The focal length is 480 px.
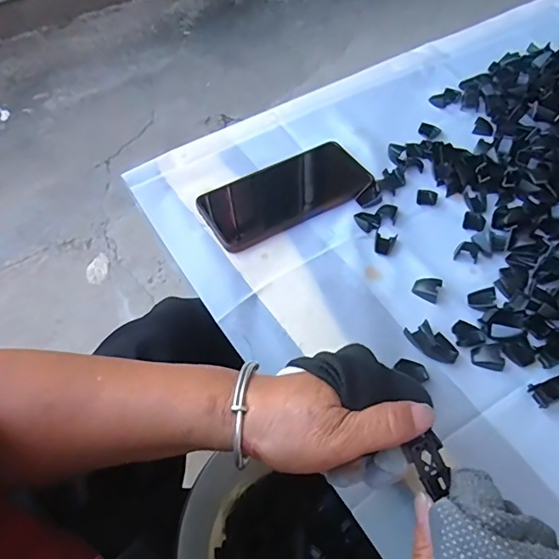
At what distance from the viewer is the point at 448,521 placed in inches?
8.51

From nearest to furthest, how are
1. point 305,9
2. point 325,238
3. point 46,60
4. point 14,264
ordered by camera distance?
1. point 325,238
2. point 14,264
3. point 46,60
4. point 305,9

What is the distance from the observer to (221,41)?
1.427 m

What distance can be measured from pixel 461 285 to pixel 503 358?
7.4 cm

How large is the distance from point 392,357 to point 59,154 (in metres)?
1.111

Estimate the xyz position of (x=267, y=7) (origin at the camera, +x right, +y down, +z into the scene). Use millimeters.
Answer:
(-39, -870, 1526)

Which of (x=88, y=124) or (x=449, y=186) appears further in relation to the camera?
(x=88, y=124)

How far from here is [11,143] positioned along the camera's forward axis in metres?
1.212

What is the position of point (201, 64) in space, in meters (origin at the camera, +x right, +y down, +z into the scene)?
(-0.224, -0.619, 1.373)

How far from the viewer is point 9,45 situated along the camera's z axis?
1413 mm

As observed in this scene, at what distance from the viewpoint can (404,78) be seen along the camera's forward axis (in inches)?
22.96

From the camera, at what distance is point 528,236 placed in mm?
426

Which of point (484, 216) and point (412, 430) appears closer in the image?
point (412, 430)

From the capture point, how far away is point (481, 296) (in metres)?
0.398

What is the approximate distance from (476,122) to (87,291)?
794 mm

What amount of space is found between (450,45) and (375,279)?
40.5cm

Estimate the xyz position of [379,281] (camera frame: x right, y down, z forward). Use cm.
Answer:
(8.5, 0.2, 40.9)

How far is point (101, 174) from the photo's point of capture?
116.0cm

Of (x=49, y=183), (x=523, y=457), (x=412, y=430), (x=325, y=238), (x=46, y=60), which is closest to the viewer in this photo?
(x=412, y=430)

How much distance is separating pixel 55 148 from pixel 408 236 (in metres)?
1.077

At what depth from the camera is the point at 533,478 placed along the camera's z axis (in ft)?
1.049

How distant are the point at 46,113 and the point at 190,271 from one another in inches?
43.53

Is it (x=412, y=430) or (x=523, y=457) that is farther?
(x=523, y=457)
